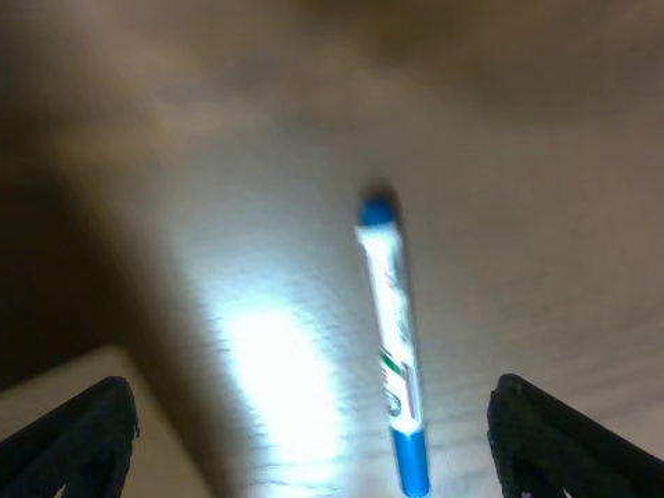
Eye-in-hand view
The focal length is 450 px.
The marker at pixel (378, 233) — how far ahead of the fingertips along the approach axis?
0.086 m
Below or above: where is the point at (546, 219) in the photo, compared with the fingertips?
above
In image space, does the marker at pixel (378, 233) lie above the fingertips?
yes
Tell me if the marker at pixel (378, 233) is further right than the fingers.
yes
